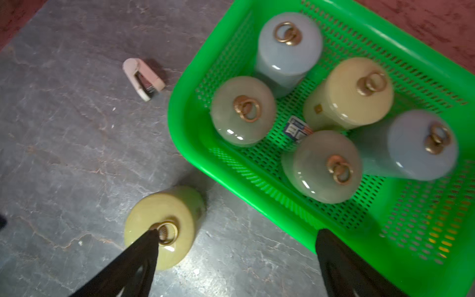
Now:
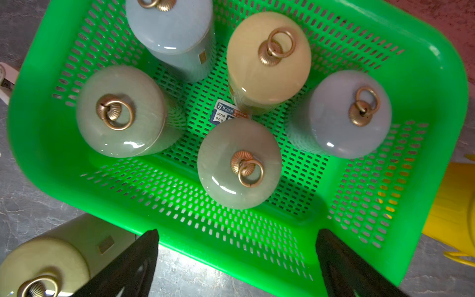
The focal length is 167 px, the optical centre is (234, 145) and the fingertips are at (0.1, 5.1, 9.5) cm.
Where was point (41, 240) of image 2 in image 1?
[166, 195]
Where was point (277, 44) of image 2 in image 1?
[372, 81]
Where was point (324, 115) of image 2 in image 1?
[400, 141]
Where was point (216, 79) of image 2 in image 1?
[293, 98]
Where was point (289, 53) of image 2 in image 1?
[381, 90]
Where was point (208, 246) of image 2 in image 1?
[291, 219]
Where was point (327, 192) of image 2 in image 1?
[380, 214]
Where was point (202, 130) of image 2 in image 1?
[276, 137]
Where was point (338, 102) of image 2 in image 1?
[415, 132]
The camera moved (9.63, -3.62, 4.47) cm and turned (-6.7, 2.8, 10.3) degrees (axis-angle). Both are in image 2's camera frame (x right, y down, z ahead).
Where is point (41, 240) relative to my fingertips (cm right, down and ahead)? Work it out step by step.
Match in image 1: (166, 195)
Lens distortion: small
With the camera's turn undone = (166, 195) rotated by (6.7, -2.8, -10.3) degrees = (167, 187)
Parallax in x = 167 − 41 = 126 px
Pixels from centre = 167 − 234 = -67 px
Depth = (focal length × move right − pixels from centre × move ahead) / parallax = (167 × 9.63 − (-67) × 4.47) / 126 = (1608.21 − (-299.49)) / 126 = 1907.7 / 126 = 15.1 cm
Right of the camera ≈ -17.6 cm
Down from the camera ≈ 8.0 cm
Offset = (right, down, depth) − fingertips = (-17.6, 8.0, 15.1) − (0.1, 5.1, 9.5) = (-17.7, 2.9, 5.6) cm
Between the fingers? no
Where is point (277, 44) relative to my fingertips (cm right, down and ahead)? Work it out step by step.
Match in image 1: (372, 81)
Lens distortion: small
With the camera's turn undone = (372, 81) rotated by (6.7, -2.8, -10.3) degrees = (351, 36)
Parallax in x = 351 − 277 = 74 px
Pixels from centre = 351 − 234 = 117 px
Depth = (focal length × move right − pixels from centre × move ahead) / parallax = (167 × 9.63 − 117 × 4.47) / 74 = (1608.21 − 522.99) / 74 = 1085.22 / 74 = 14.7 cm
Right of the camera ≈ 3.8 cm
Down from the camera ≈ -8.3 cm
Offset = (right, down, depth) − fingertips = (3.8, -8.3, 14.7) − (0.1, 5.1, 9.5) = (3.7, -13.4, 5.2) cm
Between the fingers? no
